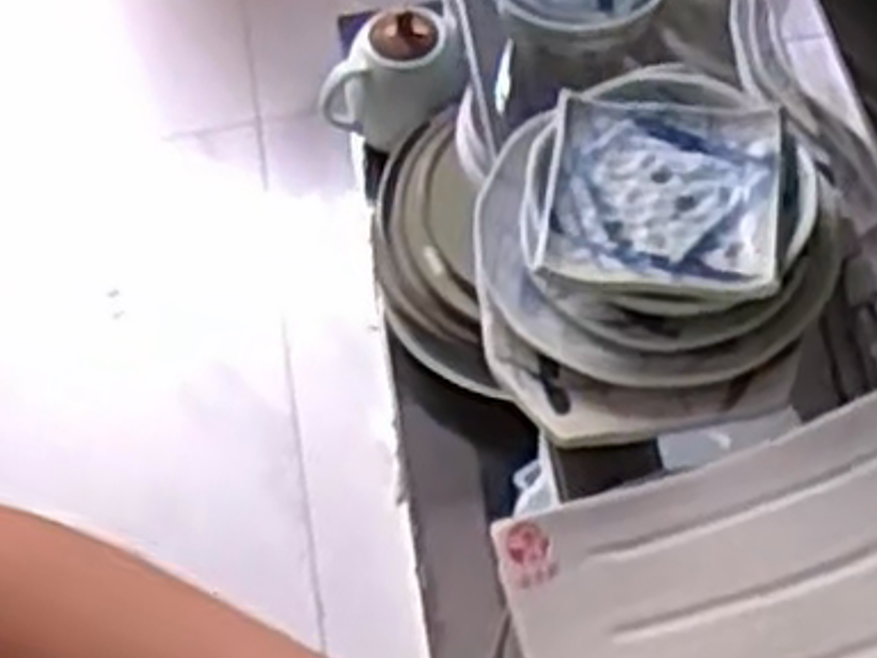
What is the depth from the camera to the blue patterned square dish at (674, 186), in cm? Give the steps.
Opposite edges: (541, 198), (783, 198)
Actual size parallel to the image plane ≈ 12.9 cm
Size in pixels = 783 − 541 = 242 px
Focal length ≈ 1550 px
Depth = focal length × actual size ÷ size in pixels = 1550 × 12.9 ÷ 242 = 82.6 cm
